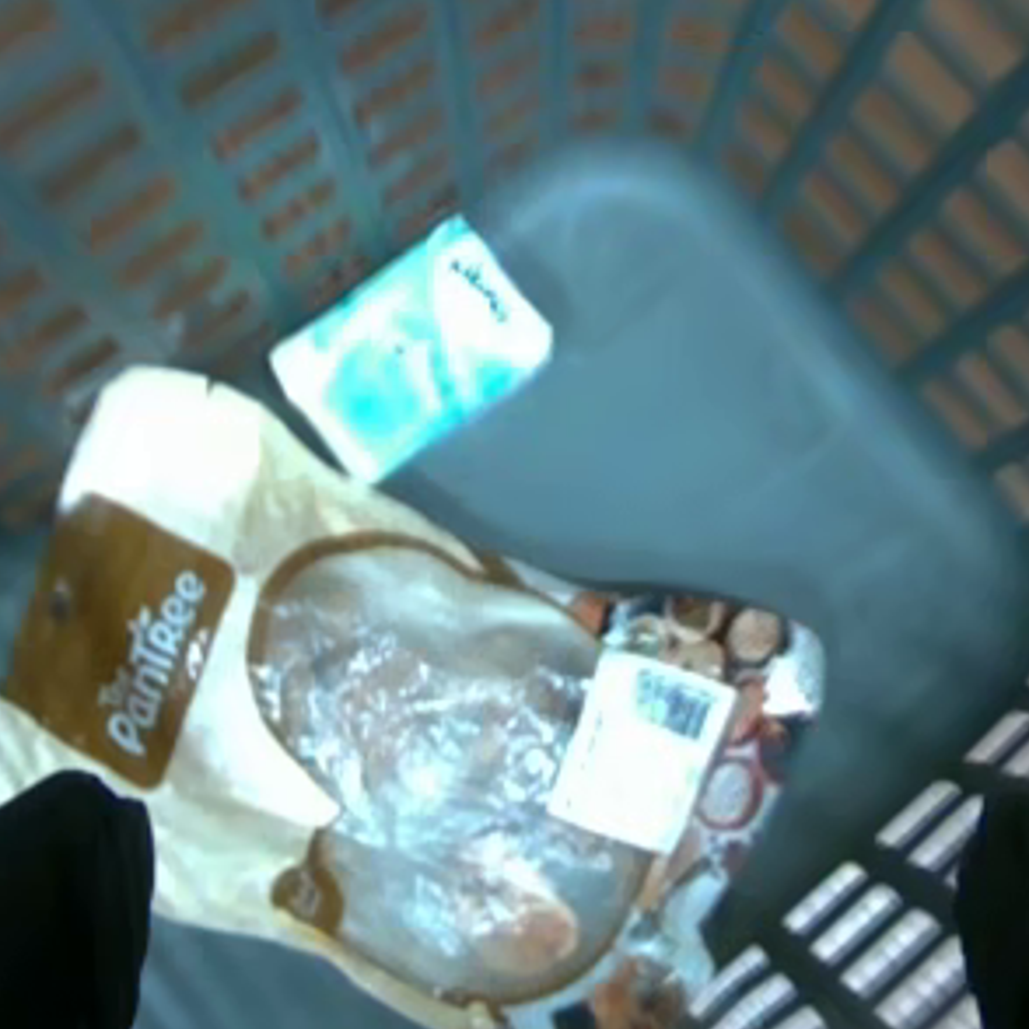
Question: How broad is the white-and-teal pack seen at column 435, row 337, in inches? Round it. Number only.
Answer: 2

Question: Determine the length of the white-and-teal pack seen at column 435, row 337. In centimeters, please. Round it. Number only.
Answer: 7

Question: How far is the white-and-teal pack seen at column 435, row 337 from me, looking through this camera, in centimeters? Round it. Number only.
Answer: 35

